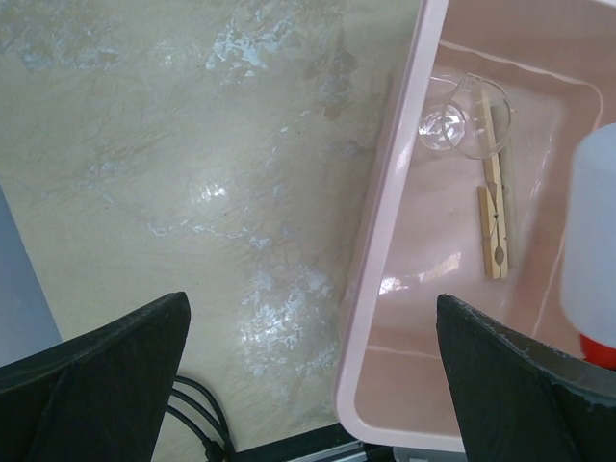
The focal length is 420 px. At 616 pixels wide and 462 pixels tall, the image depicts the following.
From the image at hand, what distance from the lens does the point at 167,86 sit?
0.345 metres

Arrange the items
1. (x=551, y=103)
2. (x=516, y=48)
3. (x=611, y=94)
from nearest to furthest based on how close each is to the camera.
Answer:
(x=516, y=48)
(x=611, y=94)
(x=551, y=103)

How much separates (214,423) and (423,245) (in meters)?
0.254

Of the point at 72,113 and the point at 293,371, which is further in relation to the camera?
the point at 293,371

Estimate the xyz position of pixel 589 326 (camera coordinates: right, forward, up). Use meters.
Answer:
(0.150, 0.211, -0.051)

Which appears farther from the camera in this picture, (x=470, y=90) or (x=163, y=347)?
(x=470, y=90)

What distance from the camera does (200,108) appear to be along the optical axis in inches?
13.78

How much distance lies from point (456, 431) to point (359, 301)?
0.118 m

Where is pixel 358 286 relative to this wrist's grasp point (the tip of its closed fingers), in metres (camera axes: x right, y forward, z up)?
(0.028, 0.090, -0.007)

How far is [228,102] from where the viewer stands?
35.1cm

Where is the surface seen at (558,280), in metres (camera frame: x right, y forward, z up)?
(0.224, 0.356, -0.044)

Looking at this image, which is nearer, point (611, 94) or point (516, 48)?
point (516, 48)

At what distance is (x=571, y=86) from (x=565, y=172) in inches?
2.95

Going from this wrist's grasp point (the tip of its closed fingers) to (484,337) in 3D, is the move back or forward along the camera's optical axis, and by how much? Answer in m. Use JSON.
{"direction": "back", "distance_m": 0.049}

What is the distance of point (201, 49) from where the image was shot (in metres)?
0.342

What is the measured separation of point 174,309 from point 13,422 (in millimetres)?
68

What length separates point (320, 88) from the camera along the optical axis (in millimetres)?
354

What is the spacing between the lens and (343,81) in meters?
0.355

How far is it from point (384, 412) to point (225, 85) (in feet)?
0.914

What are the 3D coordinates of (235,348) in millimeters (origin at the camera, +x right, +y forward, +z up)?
(-67, 390, -110)

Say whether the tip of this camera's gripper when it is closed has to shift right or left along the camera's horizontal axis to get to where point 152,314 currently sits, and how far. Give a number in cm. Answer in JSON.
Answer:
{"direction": "left", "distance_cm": 4.5}

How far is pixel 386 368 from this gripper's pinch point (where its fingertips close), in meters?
0.207

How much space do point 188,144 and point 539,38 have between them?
277 millimetres

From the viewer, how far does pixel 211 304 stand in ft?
1.247

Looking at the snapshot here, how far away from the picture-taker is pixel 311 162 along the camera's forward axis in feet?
1.196

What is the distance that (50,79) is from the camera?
1.107 ft

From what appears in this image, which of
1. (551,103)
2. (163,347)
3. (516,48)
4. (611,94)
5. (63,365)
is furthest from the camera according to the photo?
(551,103)
